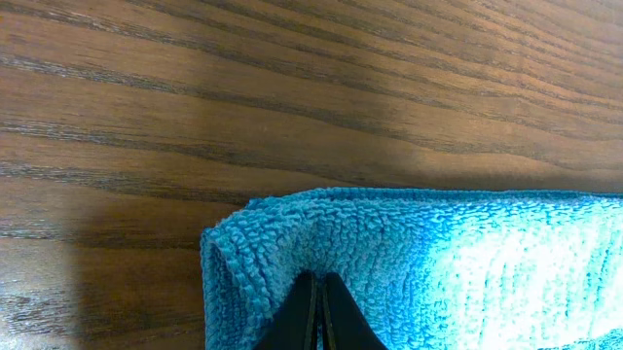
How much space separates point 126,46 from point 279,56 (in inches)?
1.60

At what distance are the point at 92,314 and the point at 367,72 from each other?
0.348 ft

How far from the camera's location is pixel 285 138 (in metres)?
0.097

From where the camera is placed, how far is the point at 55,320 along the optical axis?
2.88 inches

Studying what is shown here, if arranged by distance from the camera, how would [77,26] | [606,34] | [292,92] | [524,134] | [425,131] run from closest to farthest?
[77,26]
[292,92]
[425,131]
[524,134]
[606,34]

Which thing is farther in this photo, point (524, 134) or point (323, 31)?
point (524, 134)

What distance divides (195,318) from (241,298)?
2.0 cm

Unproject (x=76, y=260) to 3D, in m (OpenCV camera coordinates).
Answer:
(-0.057, 0.020, 0.075)

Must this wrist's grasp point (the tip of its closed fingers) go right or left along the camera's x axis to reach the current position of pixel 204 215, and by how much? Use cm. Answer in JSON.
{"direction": "left", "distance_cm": 2.9}

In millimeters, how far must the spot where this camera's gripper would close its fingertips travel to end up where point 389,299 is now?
28

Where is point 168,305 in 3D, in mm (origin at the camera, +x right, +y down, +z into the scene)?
(-39, 35, 84)

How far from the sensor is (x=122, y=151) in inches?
3.08

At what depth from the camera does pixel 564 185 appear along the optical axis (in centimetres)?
16.4

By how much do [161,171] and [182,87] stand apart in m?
0.023

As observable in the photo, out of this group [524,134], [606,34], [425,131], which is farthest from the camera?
[606,34]

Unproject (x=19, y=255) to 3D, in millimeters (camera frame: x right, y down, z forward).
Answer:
(-66, 18, 70)

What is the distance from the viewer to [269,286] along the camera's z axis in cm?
7.7

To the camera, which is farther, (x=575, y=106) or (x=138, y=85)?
(x=575, y=106)

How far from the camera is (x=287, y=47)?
0.097 meters

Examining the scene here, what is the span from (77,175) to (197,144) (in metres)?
0.028

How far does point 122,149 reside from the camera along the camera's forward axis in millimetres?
78

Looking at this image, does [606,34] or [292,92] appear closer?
[292,92]

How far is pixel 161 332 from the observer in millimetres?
83

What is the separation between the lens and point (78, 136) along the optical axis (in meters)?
0.074

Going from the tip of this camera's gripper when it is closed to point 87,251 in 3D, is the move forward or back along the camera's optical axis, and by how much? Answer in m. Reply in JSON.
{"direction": "back", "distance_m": 0.020}

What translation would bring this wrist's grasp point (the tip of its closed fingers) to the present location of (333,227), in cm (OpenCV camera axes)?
(0.7, -1.9, -0.4)

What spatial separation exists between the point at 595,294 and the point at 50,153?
209 millimetres
